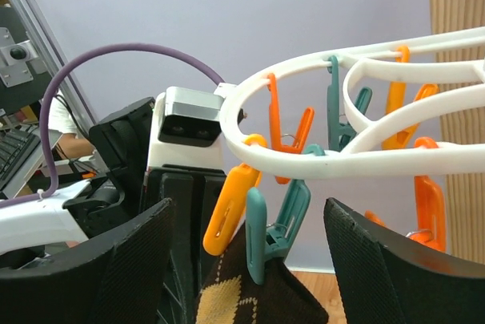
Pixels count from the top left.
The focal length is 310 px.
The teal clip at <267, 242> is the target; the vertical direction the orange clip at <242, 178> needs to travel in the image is down.
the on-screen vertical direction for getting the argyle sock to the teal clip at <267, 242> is up
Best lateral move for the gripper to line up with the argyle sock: right.
